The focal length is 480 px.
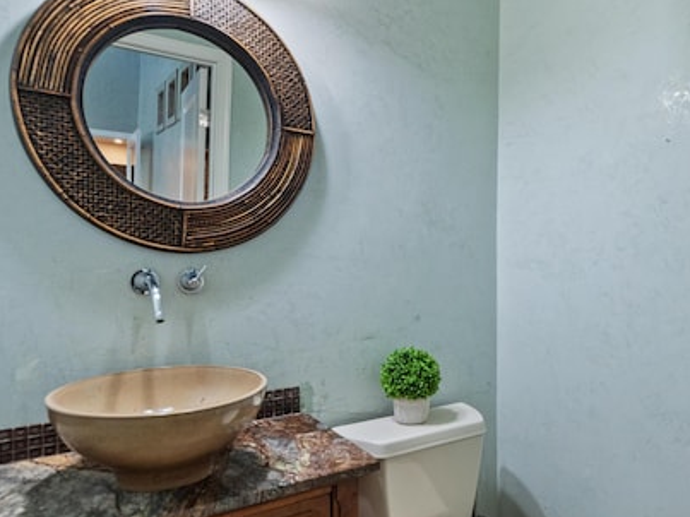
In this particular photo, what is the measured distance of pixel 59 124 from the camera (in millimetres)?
1239

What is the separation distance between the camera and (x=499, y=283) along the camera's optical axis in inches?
70.3

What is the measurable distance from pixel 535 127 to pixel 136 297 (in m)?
1.37

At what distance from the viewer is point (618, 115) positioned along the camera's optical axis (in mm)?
1357

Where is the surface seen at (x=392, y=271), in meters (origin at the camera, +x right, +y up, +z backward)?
(0.17, -0.05, -1.61)

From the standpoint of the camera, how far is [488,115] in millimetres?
1802

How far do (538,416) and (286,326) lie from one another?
0.93 metres

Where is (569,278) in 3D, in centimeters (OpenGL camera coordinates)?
(75, -6, -149)

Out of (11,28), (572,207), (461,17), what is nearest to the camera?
(11,28)

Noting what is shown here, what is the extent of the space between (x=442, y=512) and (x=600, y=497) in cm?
50

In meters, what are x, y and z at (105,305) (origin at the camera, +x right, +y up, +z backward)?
(-0.57, -0.12, -1.28)

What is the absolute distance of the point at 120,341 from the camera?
129cm

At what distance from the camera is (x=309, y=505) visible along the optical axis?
1006 millimetres

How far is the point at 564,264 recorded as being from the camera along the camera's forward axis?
151 cm

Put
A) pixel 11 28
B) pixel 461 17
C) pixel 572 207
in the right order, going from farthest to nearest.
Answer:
pixel 461 17 → pixel 572 207 → pixel 11 28

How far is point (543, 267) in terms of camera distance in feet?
5.23

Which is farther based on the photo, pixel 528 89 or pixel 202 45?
pixel 528 89

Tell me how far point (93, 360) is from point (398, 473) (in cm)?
82

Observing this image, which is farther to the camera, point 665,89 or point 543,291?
point 543,291

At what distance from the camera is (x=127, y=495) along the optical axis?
0.95m

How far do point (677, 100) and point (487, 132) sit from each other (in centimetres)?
69

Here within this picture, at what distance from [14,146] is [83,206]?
175mm
